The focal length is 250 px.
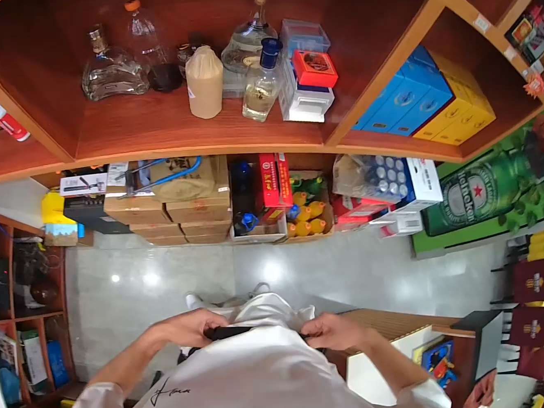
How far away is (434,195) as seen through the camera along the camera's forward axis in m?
1.133

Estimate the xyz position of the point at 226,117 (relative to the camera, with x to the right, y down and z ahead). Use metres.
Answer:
(-0.106, -0.213, 0.592)

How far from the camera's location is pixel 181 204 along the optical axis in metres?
0.811

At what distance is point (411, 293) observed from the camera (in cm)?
183.0

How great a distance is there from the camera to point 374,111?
22.28 inches

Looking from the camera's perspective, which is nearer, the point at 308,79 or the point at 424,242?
the point at 308,79

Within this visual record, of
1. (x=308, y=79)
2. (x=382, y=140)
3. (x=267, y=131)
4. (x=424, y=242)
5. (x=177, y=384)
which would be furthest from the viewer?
(x=424, y=242)

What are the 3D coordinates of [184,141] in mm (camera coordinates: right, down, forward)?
(-212, -157, 585)

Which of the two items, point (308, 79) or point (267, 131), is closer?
point (308, 79)

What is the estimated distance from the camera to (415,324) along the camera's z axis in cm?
90.9

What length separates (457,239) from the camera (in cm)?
135.3

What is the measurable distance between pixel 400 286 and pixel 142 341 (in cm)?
203.4

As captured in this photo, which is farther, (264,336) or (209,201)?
(209,201)

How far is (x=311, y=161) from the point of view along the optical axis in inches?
45.97

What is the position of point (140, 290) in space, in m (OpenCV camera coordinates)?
(-0.784, 0.526, 1.316)

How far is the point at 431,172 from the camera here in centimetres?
117.9

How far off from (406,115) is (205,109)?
52.4 cm

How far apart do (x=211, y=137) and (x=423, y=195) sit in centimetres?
106.0

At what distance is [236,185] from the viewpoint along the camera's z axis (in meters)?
1.305

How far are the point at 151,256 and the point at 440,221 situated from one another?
194.6cm

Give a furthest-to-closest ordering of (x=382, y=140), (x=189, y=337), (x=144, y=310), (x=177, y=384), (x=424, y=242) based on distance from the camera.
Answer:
(x=424, y=242), (x=144, y=310), (x=382, y=140), (x=189, y=337), (x=177, y=384)

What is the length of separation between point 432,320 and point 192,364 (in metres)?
1.067

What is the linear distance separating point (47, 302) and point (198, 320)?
53.34 inches
